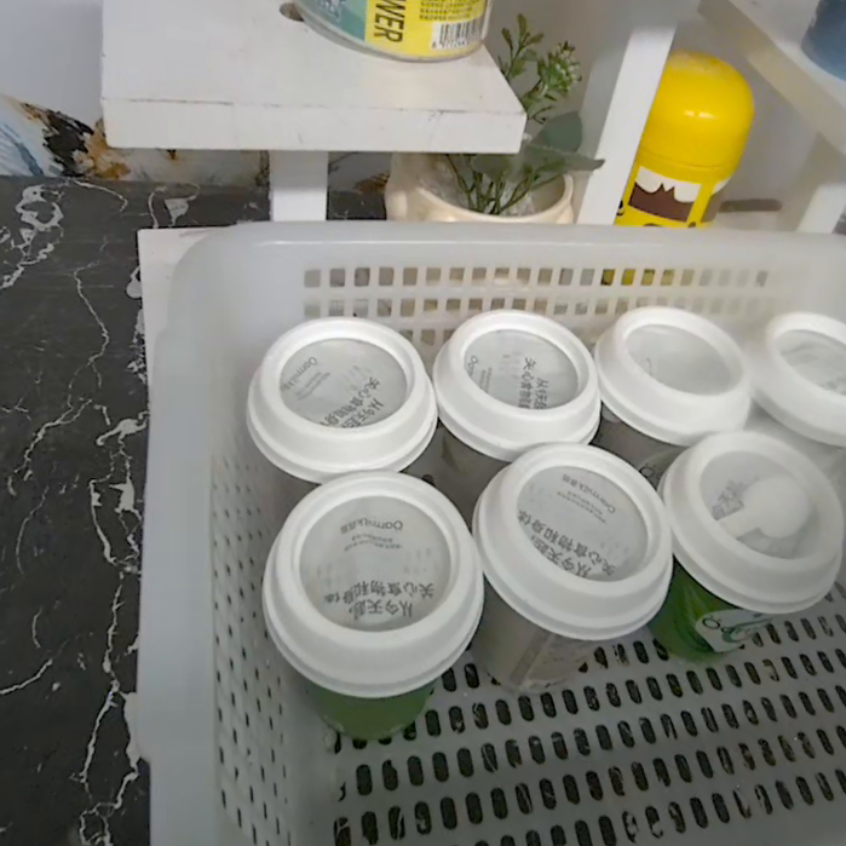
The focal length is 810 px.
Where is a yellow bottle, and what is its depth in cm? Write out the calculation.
Pixel: (698, 125)
Edges: (643, 133), (739, 162)
Span in pixels = √((739 − 643)² + (162 − 133)²) = 100 px
Physical span ≈ 5.5 cm
Distance from the camera = focal length × physical span ÷ span in pixels = 810 × 5.5 ÷ 100 = 44.5 cm
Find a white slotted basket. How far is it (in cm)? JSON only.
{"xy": [633, 821], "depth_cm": 29.8}
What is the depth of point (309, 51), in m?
0.308
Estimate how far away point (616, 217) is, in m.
0.454
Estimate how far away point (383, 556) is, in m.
0.268
